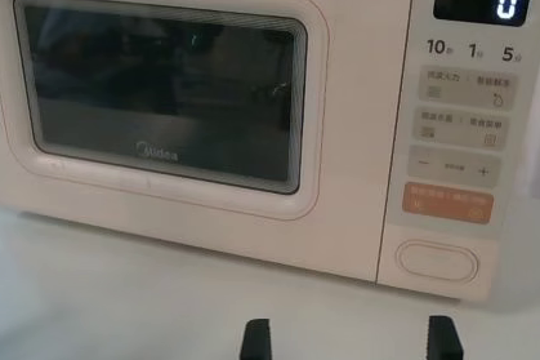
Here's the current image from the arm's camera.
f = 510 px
What's the depth to the button, in inches? Roughly is fine. Tell me briefly. Close to 14 inches.
how long the button in real life
Answer in inches. Roughly is fine. Answer in a sentence. It's about 2 inches long.
